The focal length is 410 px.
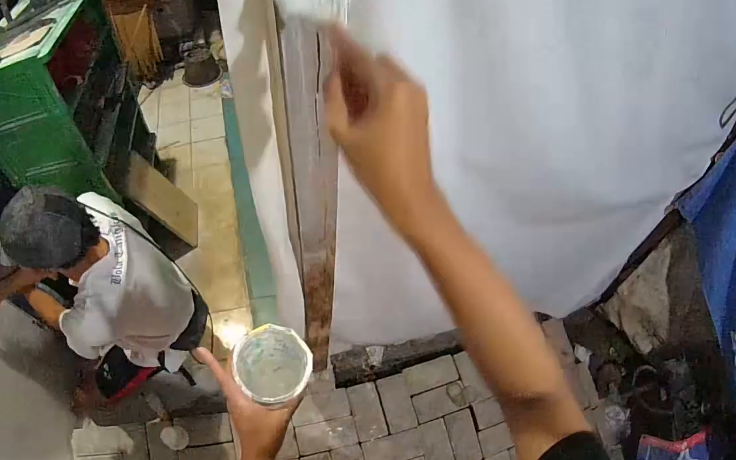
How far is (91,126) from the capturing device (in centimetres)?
108.0

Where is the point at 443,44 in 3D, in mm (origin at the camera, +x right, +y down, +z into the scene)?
(111, -251, 512)

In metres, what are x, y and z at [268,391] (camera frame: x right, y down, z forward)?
(-0.139, 0.234, 0.545)

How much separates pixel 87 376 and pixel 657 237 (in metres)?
2.207

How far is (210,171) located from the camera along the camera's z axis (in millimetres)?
1870

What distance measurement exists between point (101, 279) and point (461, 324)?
81.4cm

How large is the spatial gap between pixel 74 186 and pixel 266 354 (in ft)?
3.001

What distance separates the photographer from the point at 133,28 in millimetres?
1798

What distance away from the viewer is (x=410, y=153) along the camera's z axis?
27.7 centimetres

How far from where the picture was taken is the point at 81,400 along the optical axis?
1.151m

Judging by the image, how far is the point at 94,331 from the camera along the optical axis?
2.511ft

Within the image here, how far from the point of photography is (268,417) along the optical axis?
16.52 inches

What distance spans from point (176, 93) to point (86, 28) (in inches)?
44.04

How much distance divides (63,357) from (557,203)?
1619 millimetres

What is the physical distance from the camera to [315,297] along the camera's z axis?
842mm

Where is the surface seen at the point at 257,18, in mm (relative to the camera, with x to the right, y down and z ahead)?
(-101, -211, 354)

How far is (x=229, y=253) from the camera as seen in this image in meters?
1.682
